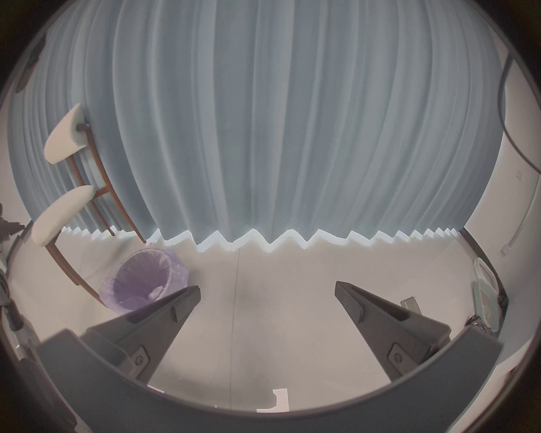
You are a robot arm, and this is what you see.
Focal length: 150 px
farther from viewpoint the point at (341, 175) vs the point at (311, 96): point at (341, 175)
sensor-to-point at (317, 276) distance (centimeters): 60.9
range to the point at (306, 125) (centimeters): 43.9
sensor-to-point at (279, 186) distance (centimeters): 55.5
the point at (328, 294) depth estimate (centimeters): 54.3
depth at the point at (308, 148) (centimeters): 49.7
